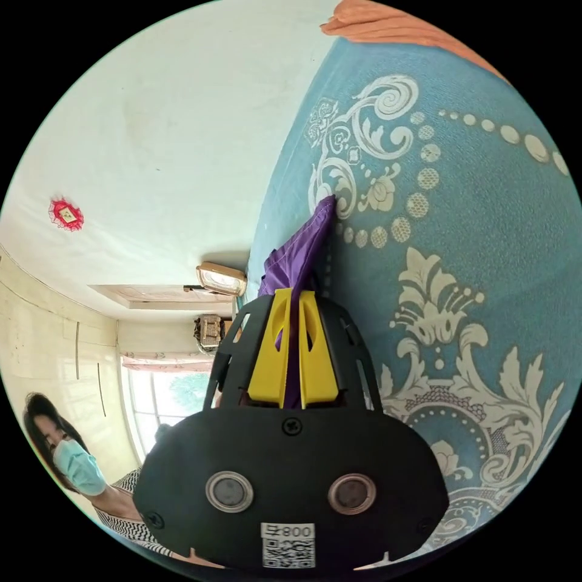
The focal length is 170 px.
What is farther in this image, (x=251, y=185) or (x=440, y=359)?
(x=251, y=185)

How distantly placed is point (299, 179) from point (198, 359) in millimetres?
3798

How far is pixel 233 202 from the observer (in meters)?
0.657

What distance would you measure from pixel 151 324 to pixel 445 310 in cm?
436.6

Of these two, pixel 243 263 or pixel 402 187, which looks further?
pixel 243 263

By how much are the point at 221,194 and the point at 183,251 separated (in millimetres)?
558

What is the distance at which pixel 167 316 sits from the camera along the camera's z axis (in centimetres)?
260.9

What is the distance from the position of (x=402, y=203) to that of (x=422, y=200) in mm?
21

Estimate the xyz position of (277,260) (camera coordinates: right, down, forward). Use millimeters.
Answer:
(-34, -75, 353)

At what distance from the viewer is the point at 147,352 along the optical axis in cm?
276.3

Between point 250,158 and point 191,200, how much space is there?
333mm

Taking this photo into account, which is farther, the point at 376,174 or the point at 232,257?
the point at 232,257

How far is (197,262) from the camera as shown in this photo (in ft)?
3.627

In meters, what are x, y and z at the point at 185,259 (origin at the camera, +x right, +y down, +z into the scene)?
(-0.761, -0.256, 1.037)

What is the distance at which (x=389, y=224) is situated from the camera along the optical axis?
13.4 centimetres

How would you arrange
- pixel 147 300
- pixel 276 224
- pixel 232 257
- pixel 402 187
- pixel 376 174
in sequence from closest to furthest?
pixel 402 187 → pixel 376 174 → pixel 276 224 → pixel 232 257 → pixel 147 300

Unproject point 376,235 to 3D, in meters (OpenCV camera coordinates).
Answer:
(0.083, -0.060, 0.151)

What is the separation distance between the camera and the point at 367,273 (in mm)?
166

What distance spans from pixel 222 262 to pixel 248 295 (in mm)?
309

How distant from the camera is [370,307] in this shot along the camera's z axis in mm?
162

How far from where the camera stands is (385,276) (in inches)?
5.65

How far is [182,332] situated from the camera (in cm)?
316.6

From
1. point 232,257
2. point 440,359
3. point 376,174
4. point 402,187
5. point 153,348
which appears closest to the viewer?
point 440,359
